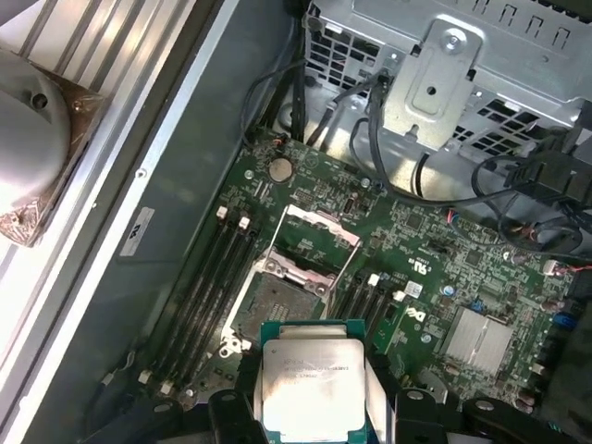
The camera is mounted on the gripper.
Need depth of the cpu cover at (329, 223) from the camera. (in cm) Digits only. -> 31.5
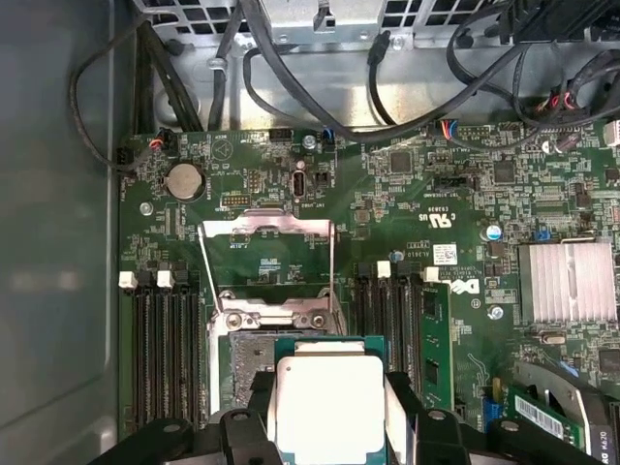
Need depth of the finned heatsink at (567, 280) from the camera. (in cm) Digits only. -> 19.9
